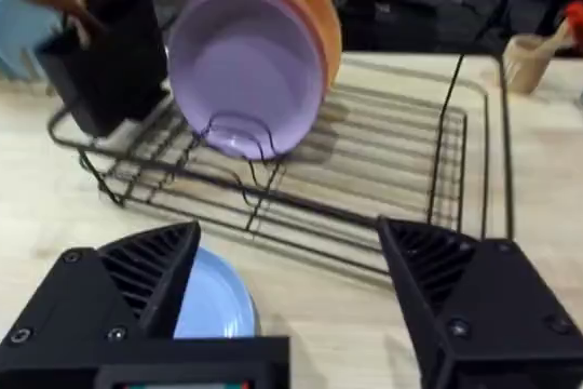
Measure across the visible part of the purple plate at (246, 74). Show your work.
Real size ≈ 17.4 cm
Opposite edges: (171, 79), (323, 79)
Size in pixels = 323 - 171 = 152 px
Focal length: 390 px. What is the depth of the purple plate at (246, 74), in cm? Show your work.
Distance from the camera = focal length × real size / size in pixels = 390 × 17.4 / 152 = 44.6 cm
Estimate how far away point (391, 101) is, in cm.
55.5
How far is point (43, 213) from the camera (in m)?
0.416
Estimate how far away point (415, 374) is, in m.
0.312
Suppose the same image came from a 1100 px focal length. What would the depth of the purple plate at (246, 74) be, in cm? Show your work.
Distance from the camera = focal length × real size / size in pixels = 1100 × 17.4 / 152 = 125.9 cm
